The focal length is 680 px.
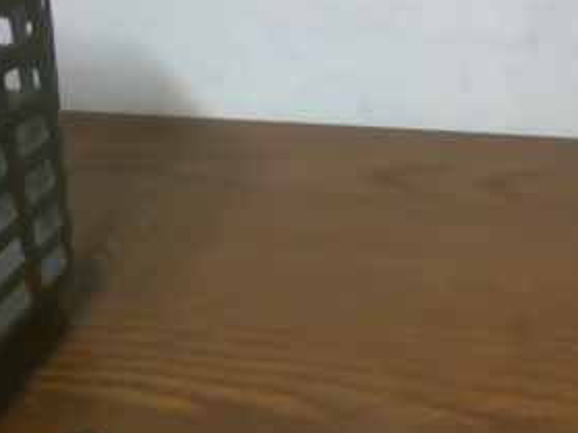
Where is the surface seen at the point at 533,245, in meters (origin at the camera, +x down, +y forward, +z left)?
(0.019, 0.432, -0.164)

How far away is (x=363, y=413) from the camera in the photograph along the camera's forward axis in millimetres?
319

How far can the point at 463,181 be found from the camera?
51.4 cm

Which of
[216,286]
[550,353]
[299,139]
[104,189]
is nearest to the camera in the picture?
[550,353]

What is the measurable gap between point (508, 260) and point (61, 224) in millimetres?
259

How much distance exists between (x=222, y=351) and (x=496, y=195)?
0.244m

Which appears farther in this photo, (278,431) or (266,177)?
(266,177)

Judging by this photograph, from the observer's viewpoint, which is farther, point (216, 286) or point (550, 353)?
point (216, 286)

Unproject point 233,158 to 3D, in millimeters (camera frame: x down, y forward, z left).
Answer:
(-47, 567, 42)

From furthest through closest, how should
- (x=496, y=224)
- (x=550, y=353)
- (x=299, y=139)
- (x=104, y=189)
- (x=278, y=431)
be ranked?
(x=299, y=139)
(x=104, y=189)
(x=496, y=224)
(x=550, y=353)
(x=278, y=431)

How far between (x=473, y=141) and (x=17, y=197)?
38.3cm

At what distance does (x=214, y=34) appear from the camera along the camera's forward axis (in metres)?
0.577

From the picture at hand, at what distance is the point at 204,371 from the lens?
354 millimetres

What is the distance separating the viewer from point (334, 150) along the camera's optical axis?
0.571 m

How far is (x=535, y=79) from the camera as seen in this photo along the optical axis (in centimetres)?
54.5

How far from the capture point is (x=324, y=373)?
345 millimetres

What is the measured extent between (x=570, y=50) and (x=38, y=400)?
17.78 inches

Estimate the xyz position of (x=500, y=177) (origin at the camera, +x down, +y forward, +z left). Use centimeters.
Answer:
(-3.2, 51.9, -16.8)

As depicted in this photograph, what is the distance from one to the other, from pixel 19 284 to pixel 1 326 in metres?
0.019

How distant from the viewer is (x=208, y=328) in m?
0.383

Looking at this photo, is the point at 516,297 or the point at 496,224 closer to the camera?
the point at 516,297

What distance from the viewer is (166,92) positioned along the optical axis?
0.614 meters

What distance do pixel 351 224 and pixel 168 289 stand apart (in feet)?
0.423
